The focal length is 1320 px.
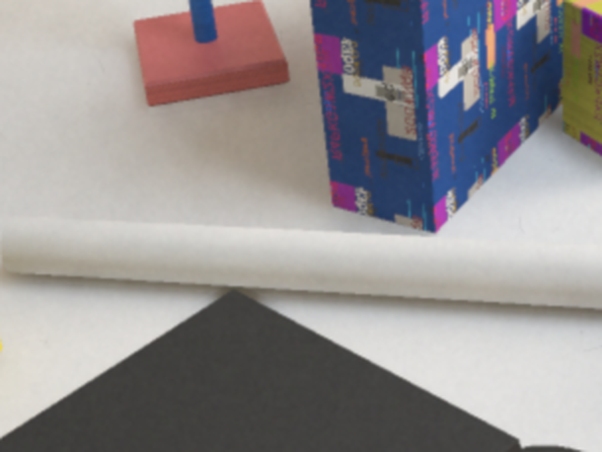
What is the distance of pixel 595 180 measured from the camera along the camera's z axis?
1.983 ft

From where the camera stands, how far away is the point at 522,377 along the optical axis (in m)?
0.493

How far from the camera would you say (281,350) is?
382 millimetres

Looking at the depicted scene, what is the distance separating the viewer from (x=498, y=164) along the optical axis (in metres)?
0.620

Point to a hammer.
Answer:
[460, 273]

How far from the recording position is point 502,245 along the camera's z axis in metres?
0.523

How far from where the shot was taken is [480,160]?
602 mm

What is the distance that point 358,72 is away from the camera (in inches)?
21.98

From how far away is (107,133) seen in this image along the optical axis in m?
0.695
